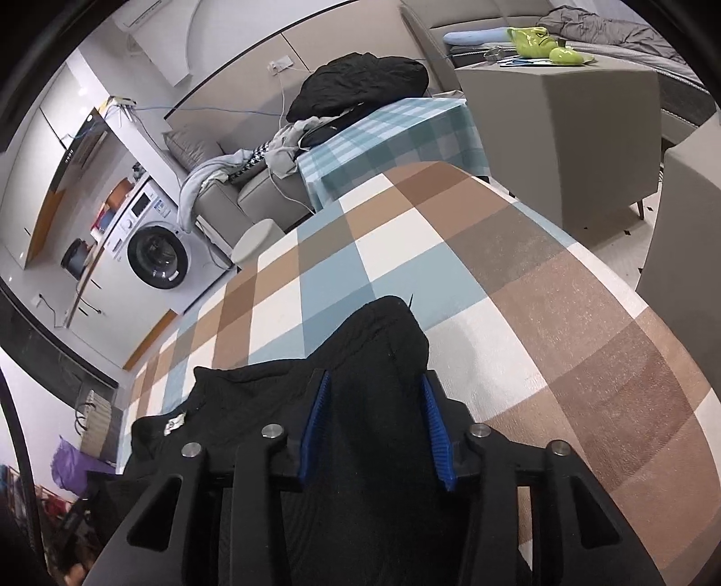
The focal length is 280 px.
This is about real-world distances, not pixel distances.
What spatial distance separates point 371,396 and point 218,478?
0.276 ft

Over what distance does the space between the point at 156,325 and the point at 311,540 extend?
2.65 metres

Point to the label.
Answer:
(174, 423)

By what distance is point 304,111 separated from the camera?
1139mm

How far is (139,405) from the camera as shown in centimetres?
32.0

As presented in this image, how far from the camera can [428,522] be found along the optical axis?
88mm

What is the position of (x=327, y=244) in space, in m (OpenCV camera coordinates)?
(-0.042, -0.066, 0.273)

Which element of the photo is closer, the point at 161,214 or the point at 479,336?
the point at 479,336

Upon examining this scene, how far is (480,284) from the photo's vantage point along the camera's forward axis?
16.1 centimetres

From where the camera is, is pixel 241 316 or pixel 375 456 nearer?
pixel 375 456

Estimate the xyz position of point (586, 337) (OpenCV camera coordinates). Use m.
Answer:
(0.110, 0.014, 0.109)

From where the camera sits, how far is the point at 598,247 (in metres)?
0.56

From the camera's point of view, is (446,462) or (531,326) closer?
(446,462)

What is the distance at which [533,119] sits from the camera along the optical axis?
370mm

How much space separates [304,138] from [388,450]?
1.41m

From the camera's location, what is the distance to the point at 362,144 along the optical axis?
80.7 cm

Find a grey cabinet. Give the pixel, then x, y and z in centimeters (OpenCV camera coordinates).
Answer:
[563,126], at (35.0, -33.1, 32.2)

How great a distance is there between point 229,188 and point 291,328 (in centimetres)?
155.7

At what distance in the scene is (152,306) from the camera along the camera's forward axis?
6.012ft
